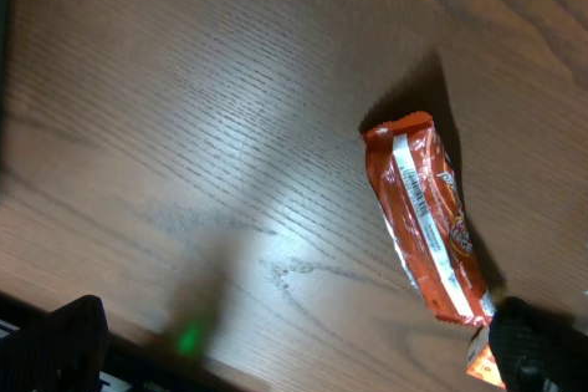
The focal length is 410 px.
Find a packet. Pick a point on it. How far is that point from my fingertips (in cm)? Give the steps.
Where the fingertips would meet: at (292, 319), depth ≈ 9.5 cm
Packet: at (408, 163), depth ≈ 23.4 cm
Forward = object depth − fingertip depth = 23.4 − 9.5 = 13.9 cm
Right of the fingertips ≈ 6.6 cm
Down from the fingertips ≈ -4.1 cm
Straight-line distance = √(forward² + right² + down²) = √(13.9² + 6.6² + (-4.1)²) = 15.9 cm
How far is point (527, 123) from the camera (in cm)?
24.1
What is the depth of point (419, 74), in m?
0.24
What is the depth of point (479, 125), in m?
0.24
